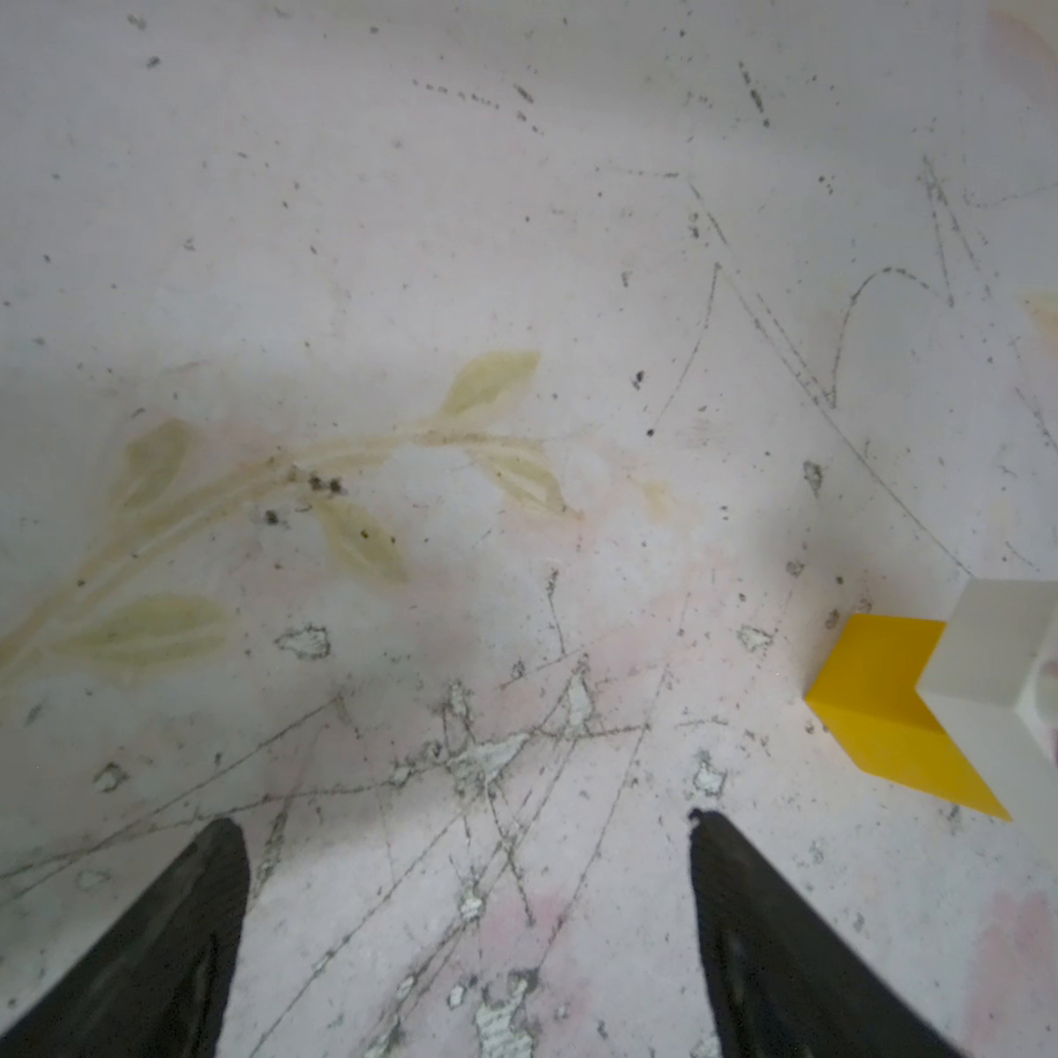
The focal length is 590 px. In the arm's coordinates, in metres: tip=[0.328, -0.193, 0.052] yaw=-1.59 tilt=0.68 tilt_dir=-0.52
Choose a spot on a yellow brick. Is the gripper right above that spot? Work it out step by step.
Yellow brick: at (864, 699)
Where the gripper would land: (408, 783)
Offset right in the picture ≈ 0.118 m
Offset up in the picture ≈ 0.012 m
Picture right, in the arm's axes = (cos(yaw), sin(yaw)) = (cos(-1.59), sin(-1.59)) = (-0.019, -1.000)
Picture up, in the arm's axes = (-sin(yaw), cos(yaw)) = (1.000, -0.019)
Move = offset right * picture right + offset up * picture up = 0.118 * (-0.019, -1.000) + 0.012 * (1.000, -0.019) = (0.010, -0.118) m
New position = tip + move = (0.328, -0.193) + (0.010, -0.118) = (0.338, -0.311) m
Distance to move = sqrt(0.010^2 + (-0.118)^2) = 0.118 m
Lined up (within 0.02 m)? 0.118 >= 0.02, so no
